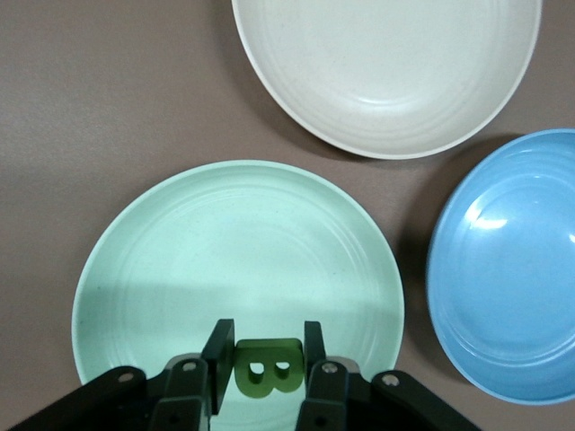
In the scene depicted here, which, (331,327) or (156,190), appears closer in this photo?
(156,190)

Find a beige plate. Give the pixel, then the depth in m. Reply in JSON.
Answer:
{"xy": [386, 72], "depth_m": 0.231}

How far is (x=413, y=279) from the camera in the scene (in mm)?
252

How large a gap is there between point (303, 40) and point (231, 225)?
4.94 inches

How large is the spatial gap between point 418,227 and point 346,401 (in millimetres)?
175

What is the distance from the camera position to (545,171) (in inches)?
9.89

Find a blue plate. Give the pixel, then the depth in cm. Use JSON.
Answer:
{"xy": [513, 270], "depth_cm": 25.9}

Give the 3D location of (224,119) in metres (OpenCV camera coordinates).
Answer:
(-0.042, -0.063, 0.221)

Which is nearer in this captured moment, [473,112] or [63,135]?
[63,135]

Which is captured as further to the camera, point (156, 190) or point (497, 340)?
point (497, 340)

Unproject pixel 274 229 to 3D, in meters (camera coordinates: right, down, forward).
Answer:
(-0.010, 0.006, 0.225)

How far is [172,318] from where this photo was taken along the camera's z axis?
220 millimetres

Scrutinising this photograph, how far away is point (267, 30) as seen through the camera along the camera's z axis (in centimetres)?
20.9

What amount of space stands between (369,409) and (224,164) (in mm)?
141

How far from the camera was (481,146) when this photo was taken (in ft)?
0.827

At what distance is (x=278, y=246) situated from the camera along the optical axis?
227 millimetres

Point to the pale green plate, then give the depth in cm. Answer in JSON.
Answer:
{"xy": [234, 242], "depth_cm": 22.2}

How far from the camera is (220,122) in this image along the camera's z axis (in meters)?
0.221

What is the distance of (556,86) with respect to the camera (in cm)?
25.9

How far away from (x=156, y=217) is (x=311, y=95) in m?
0.120
